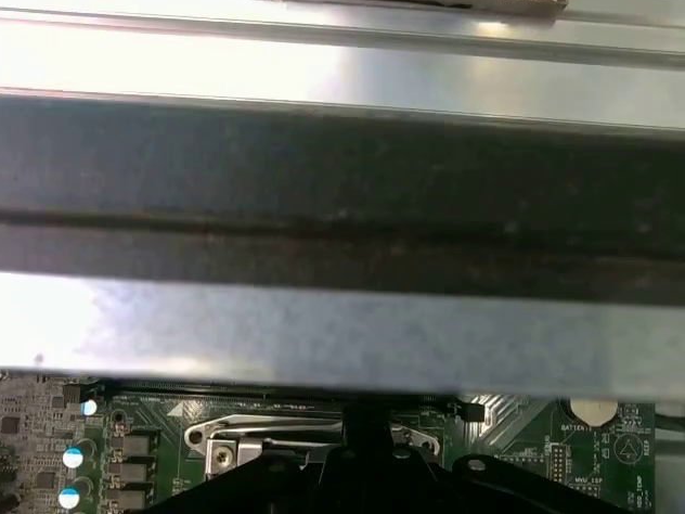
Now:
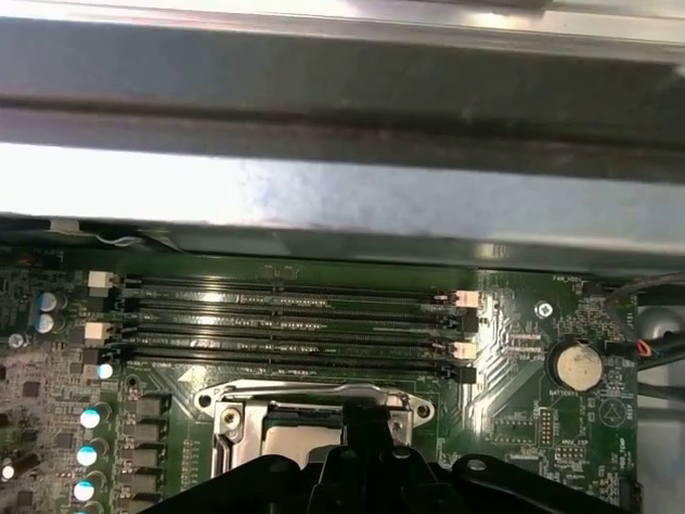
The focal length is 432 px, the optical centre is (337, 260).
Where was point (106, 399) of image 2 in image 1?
[91, 435]
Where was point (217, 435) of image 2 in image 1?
[208, 475]
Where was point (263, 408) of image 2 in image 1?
[258, 446]
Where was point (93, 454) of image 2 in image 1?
[76, 497]
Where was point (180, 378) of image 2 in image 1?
[169, 413]
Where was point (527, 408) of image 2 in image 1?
[538, 444]
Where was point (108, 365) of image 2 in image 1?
[92, 402]
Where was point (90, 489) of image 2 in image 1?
out of view
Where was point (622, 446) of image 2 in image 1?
[639, 484]
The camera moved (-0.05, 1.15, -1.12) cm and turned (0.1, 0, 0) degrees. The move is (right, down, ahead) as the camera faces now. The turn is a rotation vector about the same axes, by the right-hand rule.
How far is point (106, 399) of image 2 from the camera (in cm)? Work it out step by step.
In image 1: (91, 435)
Lens distortion: small
Corrected for the turn = (91, 435) rotated by (-0.1, 0, 0) degrees = (91, 436)
Shift in y = 436 − 399 = 37 px
Pixels from centre = 436 − 260 = 176 px
Depth = (focal length × move down − pixels from centre × move ahead) / shift = (432 × 1.15 − 176 × (-1.12)) / 37 = (496.8 − (-197.12)) / 37 = 693.92 / 37 = 18.8 cm
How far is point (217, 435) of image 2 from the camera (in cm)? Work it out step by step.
In image 1: (208, 475)
Lens distortion: small
Corrected for the turn = (208, 475) rotated by (-0.1, 0, 0) degrees = (208, 476)
Shift in y = 476 − 435 = 41 px
Pixels from centre = 476 − 260 = 216 px
Depth = (focal length × move down − pixels from centre × move ahead) / shift = (432 × 1.15 − 216 × (-1.12)) / 41 = (496.8 − (-241.92)) / 41 = 738.72 / 41 = 18.0 cm
